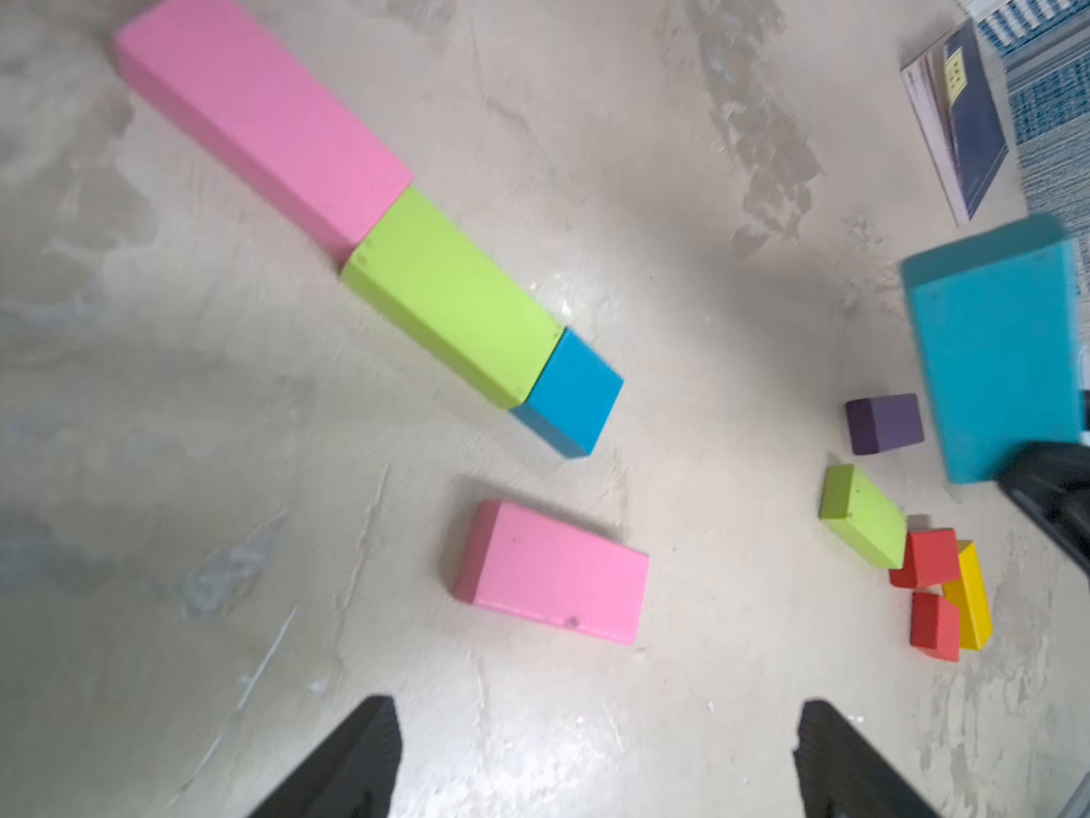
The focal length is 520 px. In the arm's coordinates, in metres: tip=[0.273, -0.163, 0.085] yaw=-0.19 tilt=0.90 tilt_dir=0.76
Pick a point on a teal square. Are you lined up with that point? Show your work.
Teal square: at (578, 385)
Spot straight below the gripper: (465, 667)
Error right in the image ≈ 0.027 m
Error up in the image ≈ 0.078 m
Image right, in the arm's axes = (cos(yaw), sin(yaw)) = (cos(-0.19), sin(-0.19)) = (0.982, -0.189)
Image up, in the arm's axes = (-sin(yaw), cos(yaw)) = (0.189, 0.982)
Move = error right × image right + error up × image up = 0.027 × (0.982, -0.189) + 0.078 × (0.189, 0.982) = (0.041, 0.071) m
Target = tip + move = (0.273, -0.163) + (0.041, 0.071) = (0.314, -0.092) m
Distance to move = √(0.041² + 0.071²) = 0.082 m
Lined up (within 0.02 m)? 0.082 ≥ 0.02, so no
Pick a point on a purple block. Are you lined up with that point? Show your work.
Purple block: at (885, 425)
Spot straight below the gripper: (465, 667)
Error right in the image ≈ 0.232 m
Error up in the image ≈ 0.095 m
Image right, in the arm's axes = (cos(yaw), sin(yaw)) = (cos(-0.19), sin(-0.19)) = (0.982, -0.189)
Image up, in the arm's axes = (-sin(yaw), cos(yaw)) = (0.189, 0.982)
Move = error right × image right + error up × image up = 0.232 × (0.982, -0.189) + 0.095 × (0.189, 0.982) = (0.246, 0.049) m
Target = tip + move = (0.273, -0.163) + (0.246, 0.049) = (0.519, -0.114) m
Distance to move = √(0.246² + 0.049²) = 0.251 m
Lined up (within 0.02 m)? 0.251 ≥ 0.02, so no
